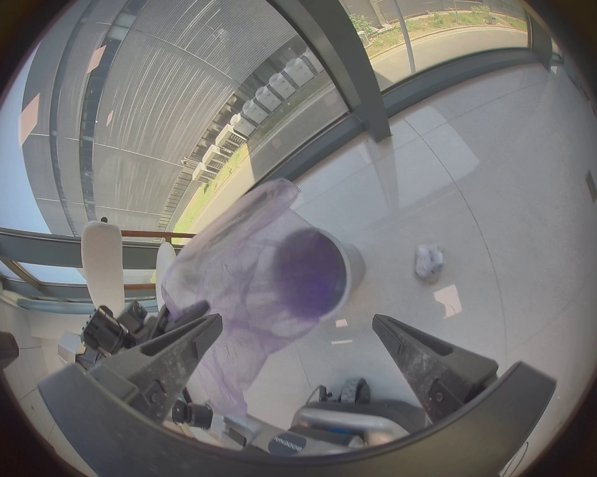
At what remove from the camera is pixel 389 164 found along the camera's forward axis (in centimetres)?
48.3

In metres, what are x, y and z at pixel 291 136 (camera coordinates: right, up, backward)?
(-0.027, 0.428, -0.607)

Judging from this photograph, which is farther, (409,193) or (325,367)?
(325,367)

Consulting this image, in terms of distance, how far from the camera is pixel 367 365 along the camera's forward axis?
46.5 centimetres

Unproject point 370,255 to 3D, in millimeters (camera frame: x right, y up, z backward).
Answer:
(239, -55, -509)

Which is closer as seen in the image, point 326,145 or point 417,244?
point 417,244

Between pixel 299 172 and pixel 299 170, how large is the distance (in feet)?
0.048

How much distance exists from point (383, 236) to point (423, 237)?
0.413 feet

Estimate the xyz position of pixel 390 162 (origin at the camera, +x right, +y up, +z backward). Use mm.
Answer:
(318, 266, -482)

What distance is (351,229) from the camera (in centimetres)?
55.3

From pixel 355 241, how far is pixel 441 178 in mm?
355

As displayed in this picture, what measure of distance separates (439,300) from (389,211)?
0.321 meters

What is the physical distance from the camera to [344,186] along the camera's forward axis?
0.578 meters

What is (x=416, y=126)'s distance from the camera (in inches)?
16.56

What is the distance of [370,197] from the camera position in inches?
20.44

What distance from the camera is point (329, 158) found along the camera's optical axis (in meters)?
0.618

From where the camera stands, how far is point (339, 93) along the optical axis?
441 millimetres

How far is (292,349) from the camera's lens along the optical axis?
654mm

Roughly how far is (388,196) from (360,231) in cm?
15.1

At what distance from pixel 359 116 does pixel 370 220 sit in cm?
37.8
